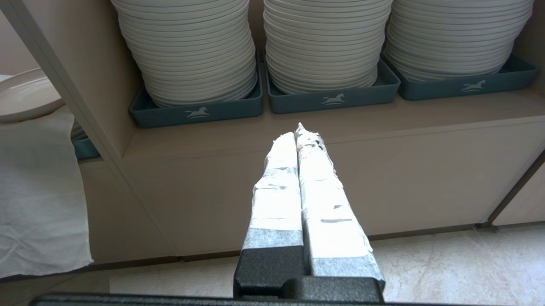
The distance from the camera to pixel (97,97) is 43 cm.
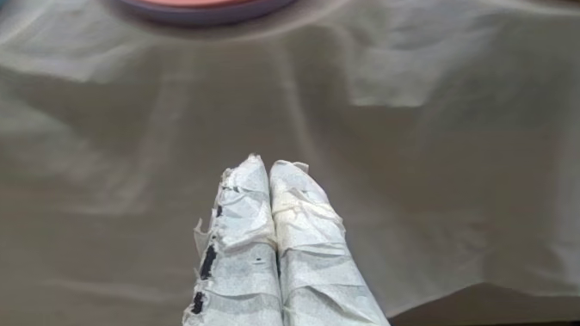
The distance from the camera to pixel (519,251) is 48 cm.
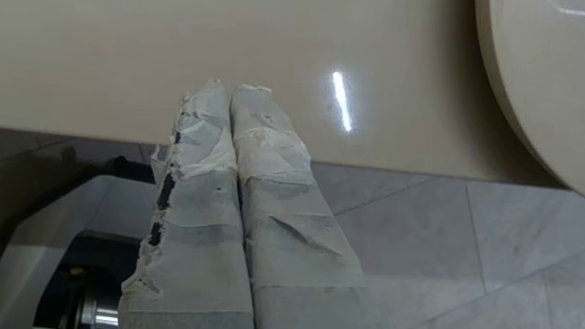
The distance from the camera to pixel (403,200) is 138 cm.
